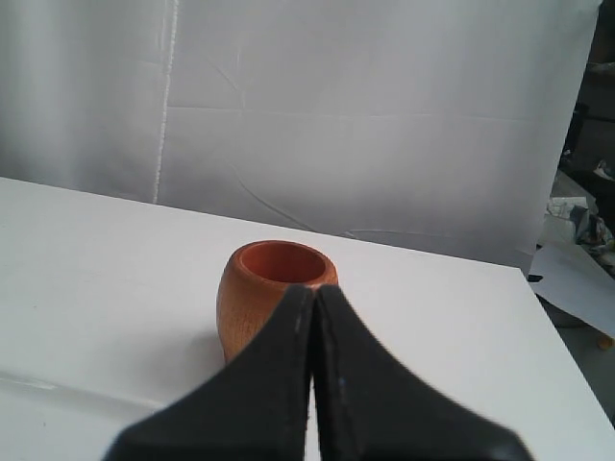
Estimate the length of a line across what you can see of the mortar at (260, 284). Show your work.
Actual size: about 10.4 cm
Edge pixels: (216, 317), (312, 248)
Size in pixels = sqrt((312 - 216)^2 + (317 - 248)^2) = 118 px
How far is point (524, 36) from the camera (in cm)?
68.6
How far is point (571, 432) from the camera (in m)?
0.413
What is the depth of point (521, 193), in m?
0.761
